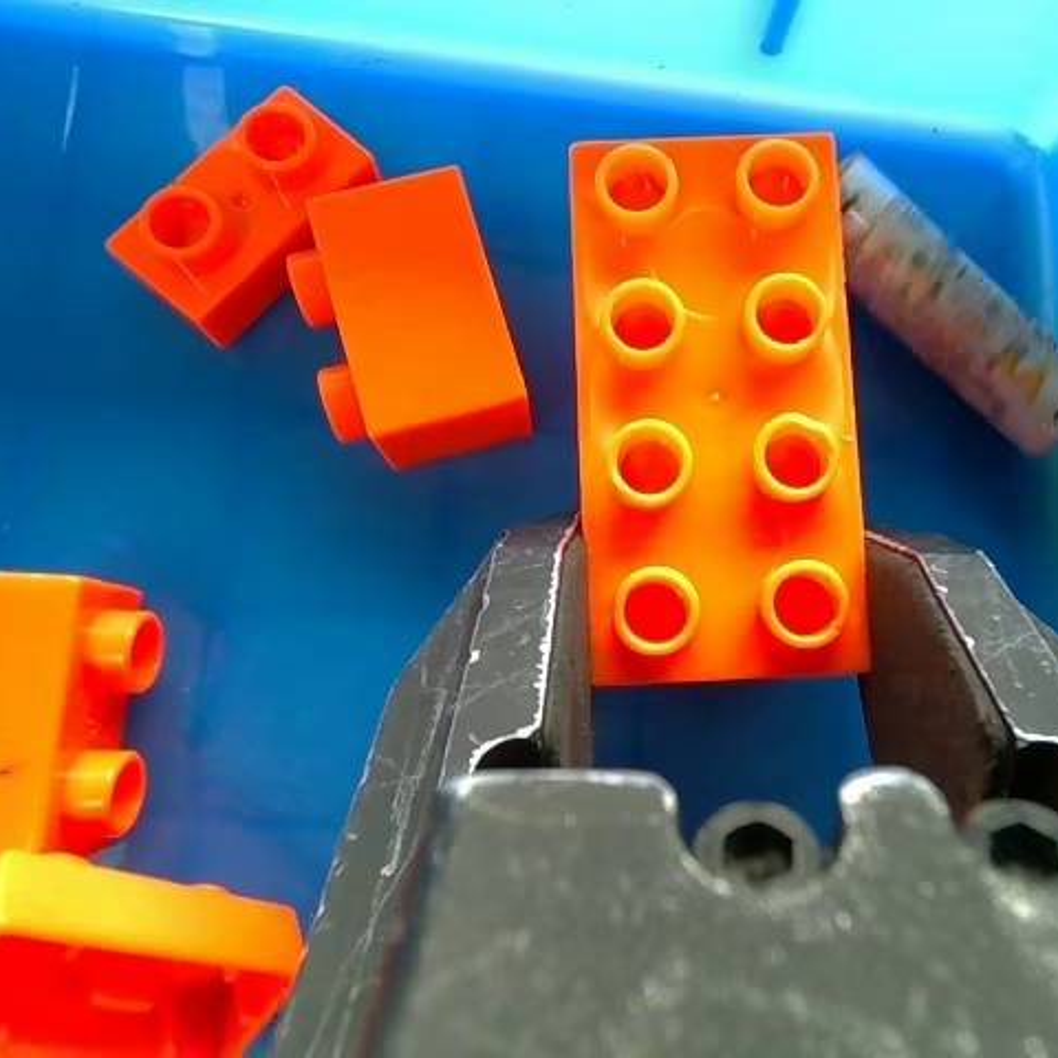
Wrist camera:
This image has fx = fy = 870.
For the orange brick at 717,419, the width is 0.029 m.
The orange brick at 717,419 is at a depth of 0.093 m.
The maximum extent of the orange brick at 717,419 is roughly 0.059 m.
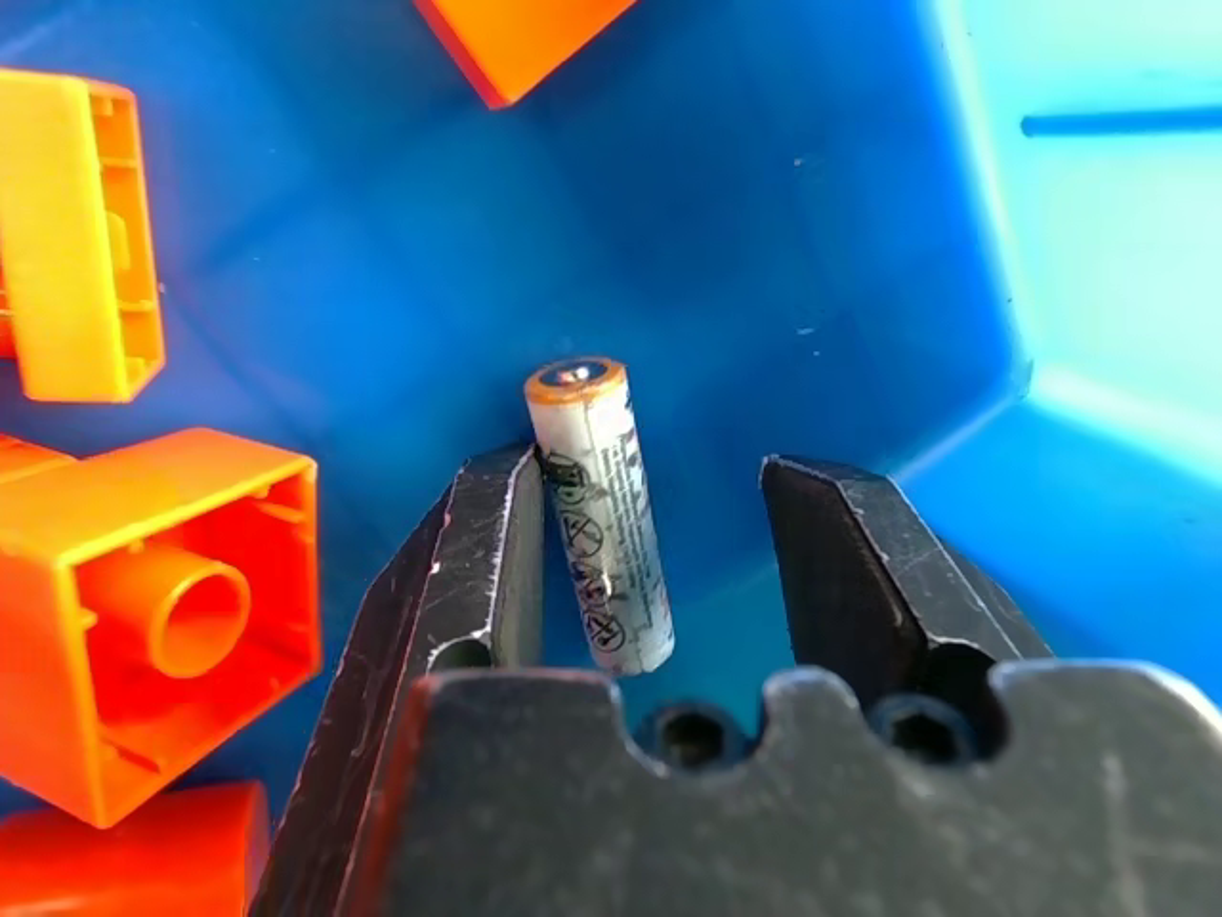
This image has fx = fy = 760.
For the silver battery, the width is 0.013 m.
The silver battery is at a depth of 0.101 m.
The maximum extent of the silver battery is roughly 0.050 m.
